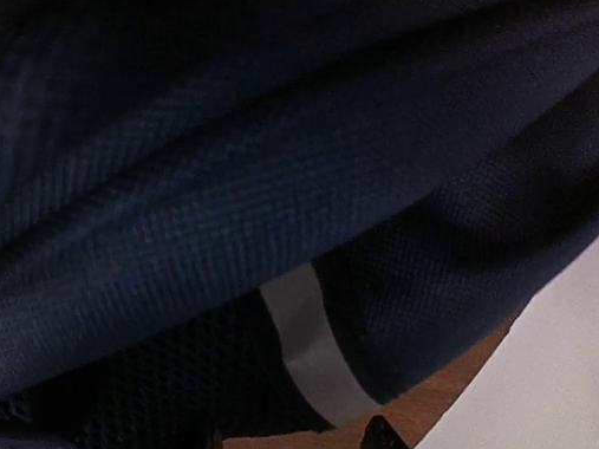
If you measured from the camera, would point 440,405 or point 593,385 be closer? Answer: Point 593,385.
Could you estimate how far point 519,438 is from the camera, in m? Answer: 0.161 m.
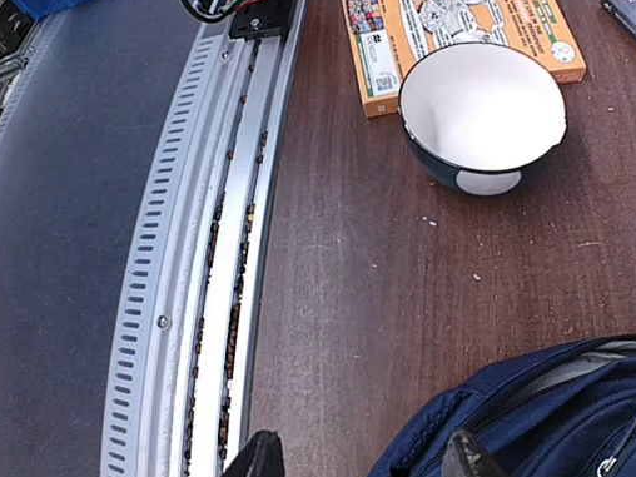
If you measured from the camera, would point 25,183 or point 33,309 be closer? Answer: Point 33,309.
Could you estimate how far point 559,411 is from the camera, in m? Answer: 0.171 m.
